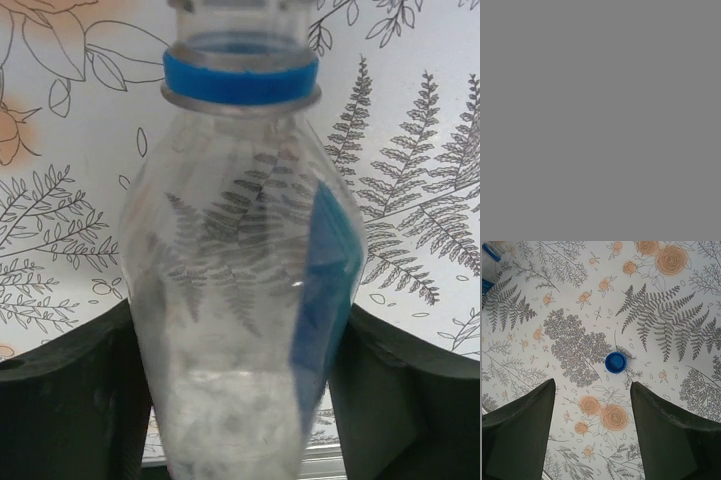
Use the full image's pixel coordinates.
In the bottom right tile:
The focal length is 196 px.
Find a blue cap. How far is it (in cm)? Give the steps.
Position in the image: (615, 362)
Edge pixels: (615, 351), (615, 373)
Size in pixels = 373 - 351 = 22 px
Actual size ≈ 3.1 cm
Depth = focal length * actual size / size in pixels = 196 * 3.1 / 22 = 27.6 cm
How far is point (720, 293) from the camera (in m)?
0.26
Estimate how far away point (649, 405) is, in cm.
9.7
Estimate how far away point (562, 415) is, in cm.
31.2
